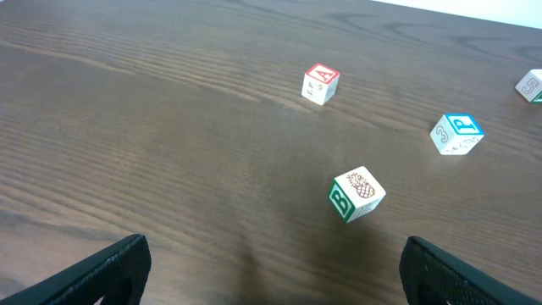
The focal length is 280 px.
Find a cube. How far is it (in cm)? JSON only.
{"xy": [356, 194], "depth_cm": 21.0}
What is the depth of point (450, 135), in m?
0.27
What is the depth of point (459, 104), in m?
0.34
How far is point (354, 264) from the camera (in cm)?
20.7
